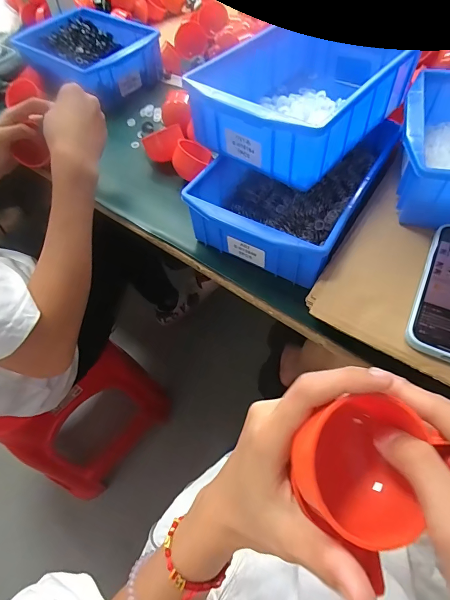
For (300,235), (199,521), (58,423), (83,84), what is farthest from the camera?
(58,423)

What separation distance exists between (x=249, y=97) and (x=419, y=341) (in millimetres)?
367

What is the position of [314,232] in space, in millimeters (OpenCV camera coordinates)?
(98, -74, 390)

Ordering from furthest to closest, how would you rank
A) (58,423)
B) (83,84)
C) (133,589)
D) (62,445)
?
(62,445)
(58,423)
(83,84)
(133,589)

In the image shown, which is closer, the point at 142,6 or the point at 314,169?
the point at 314,169

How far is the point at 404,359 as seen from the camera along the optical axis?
0.31m

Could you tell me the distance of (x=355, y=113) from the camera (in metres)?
0.36

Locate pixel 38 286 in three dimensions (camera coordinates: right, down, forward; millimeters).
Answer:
(-204, -14, 382)

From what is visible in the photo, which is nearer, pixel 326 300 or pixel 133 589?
pixel 133 589

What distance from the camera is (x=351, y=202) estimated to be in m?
0.37

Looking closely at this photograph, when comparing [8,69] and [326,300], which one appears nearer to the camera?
[326,300]

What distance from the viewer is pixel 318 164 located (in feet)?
1.18

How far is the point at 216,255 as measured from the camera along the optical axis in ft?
1.47

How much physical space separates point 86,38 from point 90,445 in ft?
3.04

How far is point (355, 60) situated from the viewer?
0.47m

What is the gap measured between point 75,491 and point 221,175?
2.700 feet

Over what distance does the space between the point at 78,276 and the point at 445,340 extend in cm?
38.9

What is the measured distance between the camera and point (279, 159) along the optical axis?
0.37 m

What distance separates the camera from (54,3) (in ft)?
2.41

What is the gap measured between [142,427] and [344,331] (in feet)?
2.28

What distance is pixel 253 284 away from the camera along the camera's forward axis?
43.9cm

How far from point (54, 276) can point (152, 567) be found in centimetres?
29.6

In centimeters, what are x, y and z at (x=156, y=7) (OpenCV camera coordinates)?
(-16.7, -71.5, 87.6)
